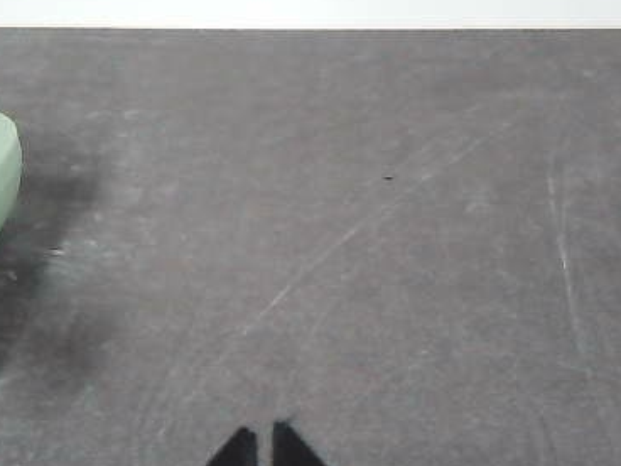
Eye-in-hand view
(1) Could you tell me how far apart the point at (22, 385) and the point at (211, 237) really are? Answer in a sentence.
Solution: As the crow flies, the point at (22, 385) to the point at (211, 237) is 132 mm.
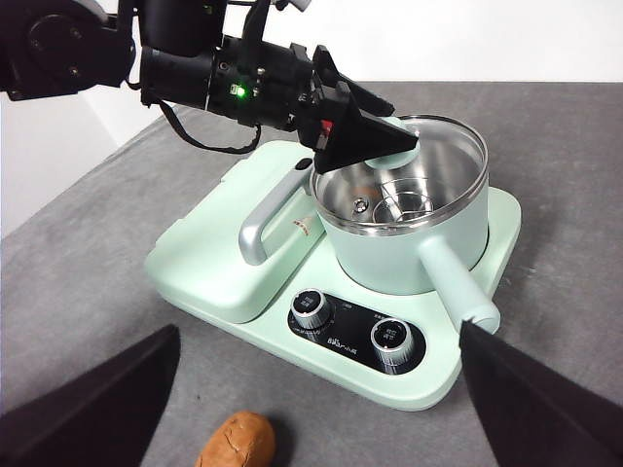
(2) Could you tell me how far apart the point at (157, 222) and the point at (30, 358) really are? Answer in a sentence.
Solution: As the crow flies, the point at (157, 222) to the point at (30, 358) is 254 mm.
